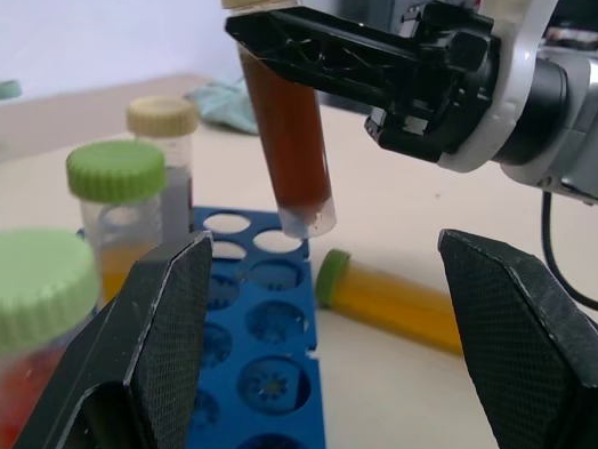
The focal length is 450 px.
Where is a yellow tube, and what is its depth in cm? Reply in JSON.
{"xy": [360, 291], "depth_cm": 26.5}
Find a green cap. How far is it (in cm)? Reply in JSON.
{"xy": [13, 290], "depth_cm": 9.4}
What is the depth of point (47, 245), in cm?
11.0
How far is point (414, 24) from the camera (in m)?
0.179
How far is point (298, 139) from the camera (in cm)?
19.0
